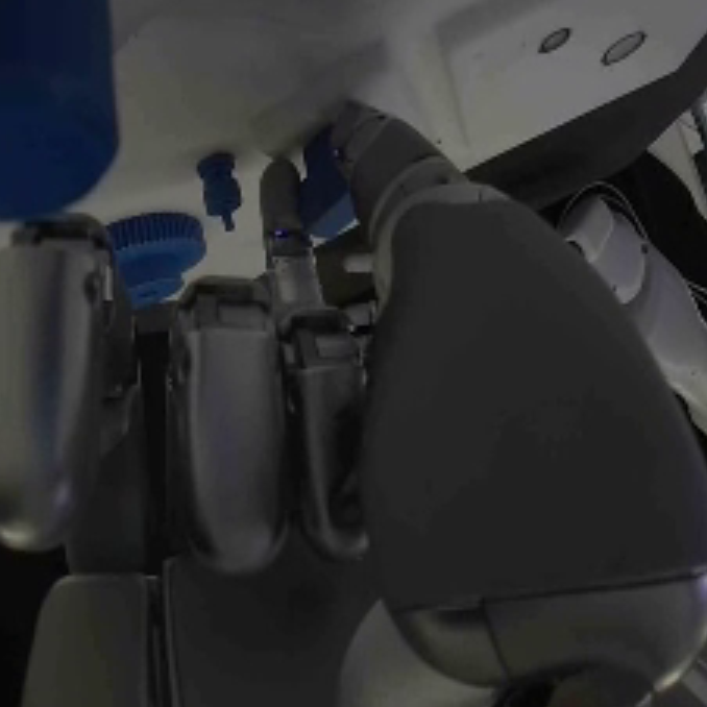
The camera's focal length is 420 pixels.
Input: Distance of the spot at pixel 342,92 from the lens? Measure in centimeters.
Output: 12.3 centimetres.
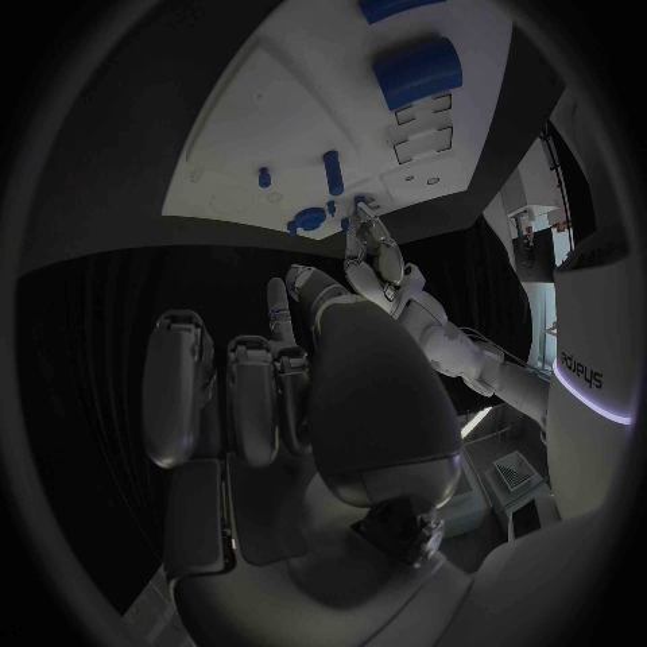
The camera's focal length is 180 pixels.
Input: Distance of the spot at pixel 341,159 from the lens? Measure in centimeters.
Output: 17.2 centimetres.
